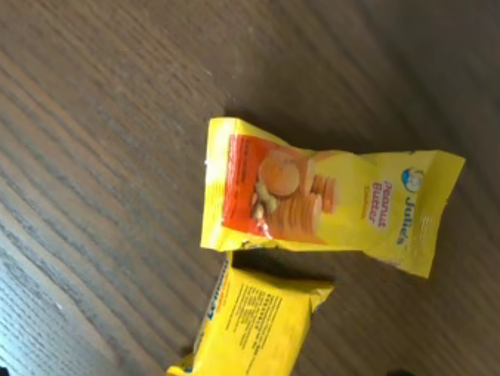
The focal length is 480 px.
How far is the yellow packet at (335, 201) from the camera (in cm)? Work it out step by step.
Physical size ≈ 11.9 cm
Opposite edges: (206, 181), (440, 218)
Size in the image = √((440 − 206)² + (218 − 181)²) = 237 px
Distance = focal length × physical size ÷ size in the image = 480 × 11.9 ÷ 237 = 24.1 cm
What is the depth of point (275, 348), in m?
0.240
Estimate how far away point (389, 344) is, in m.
0.270
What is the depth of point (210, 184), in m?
0.238
